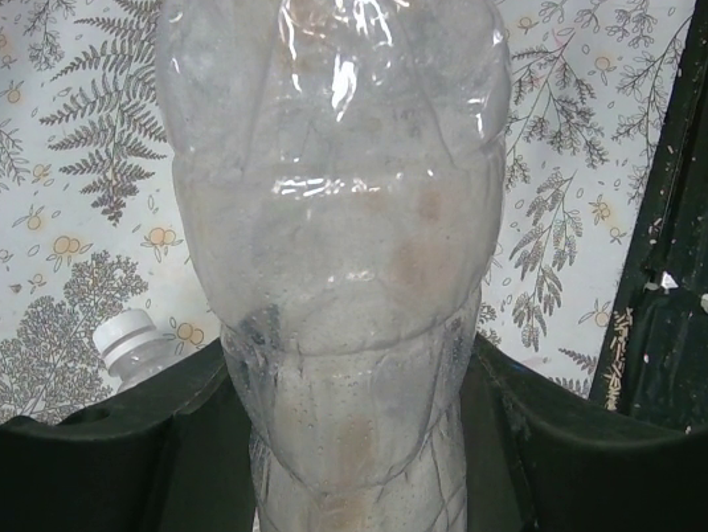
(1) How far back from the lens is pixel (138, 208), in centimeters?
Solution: roughly 32.0 centimeters
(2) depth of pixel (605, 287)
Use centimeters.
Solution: roughly 29.6 centimeters
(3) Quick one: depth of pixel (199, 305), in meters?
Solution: roughly 0.308 meters
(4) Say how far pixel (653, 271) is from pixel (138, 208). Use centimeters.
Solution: roughly 31.3 centimeters
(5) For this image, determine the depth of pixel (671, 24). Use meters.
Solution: roughly 0.319 meters
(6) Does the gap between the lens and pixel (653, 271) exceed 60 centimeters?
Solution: no
